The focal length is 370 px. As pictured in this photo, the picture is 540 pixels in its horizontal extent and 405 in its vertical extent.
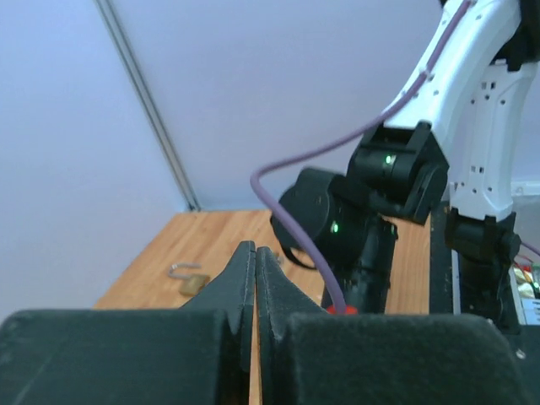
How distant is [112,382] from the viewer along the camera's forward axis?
3.0cm

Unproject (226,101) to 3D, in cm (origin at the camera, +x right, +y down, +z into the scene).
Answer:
(-11.1, -25.5, 92.3)

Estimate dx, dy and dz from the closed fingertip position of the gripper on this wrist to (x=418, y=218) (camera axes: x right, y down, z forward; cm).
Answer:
(13.3, -0.7, 16.6)

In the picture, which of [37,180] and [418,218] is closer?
[418,218]

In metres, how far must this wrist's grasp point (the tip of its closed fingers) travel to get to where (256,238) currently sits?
0.73

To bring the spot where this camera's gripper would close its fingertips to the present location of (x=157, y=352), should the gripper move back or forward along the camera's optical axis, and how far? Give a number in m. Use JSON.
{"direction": "back", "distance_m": 0.116}

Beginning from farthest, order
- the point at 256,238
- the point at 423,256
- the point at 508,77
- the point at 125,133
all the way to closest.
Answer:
the point at 125,133 → the point at 256,238 → the point at 423,256 → the point at 508,77

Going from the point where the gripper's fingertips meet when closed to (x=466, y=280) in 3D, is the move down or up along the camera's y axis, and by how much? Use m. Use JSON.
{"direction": "down", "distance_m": 0.100}

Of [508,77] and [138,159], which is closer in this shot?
[508,77]

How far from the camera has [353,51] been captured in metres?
0.76

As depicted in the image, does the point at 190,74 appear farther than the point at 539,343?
Yes

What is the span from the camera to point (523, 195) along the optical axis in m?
0.74

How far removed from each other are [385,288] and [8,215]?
0.69 meters

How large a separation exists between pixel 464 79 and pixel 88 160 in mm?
778

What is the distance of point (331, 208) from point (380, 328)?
0.781 ft

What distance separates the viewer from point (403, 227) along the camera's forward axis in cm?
76.4

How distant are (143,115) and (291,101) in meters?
0.42

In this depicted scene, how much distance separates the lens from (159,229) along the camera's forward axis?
3.413 feet

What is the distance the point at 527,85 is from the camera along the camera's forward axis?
0.43 m

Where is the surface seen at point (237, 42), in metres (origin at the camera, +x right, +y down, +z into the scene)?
(-0.075, -0.363, 0.827)

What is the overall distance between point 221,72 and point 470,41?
2.086ft

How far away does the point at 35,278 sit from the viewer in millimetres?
710

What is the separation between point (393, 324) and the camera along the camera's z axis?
0.03 meters

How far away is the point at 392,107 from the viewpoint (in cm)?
35.7

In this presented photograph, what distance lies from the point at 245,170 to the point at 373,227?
0.74 meters

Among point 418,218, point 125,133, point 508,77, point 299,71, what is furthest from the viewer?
point 125,133

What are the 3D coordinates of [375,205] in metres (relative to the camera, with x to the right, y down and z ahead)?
(0.089, 0.003, 0.310)
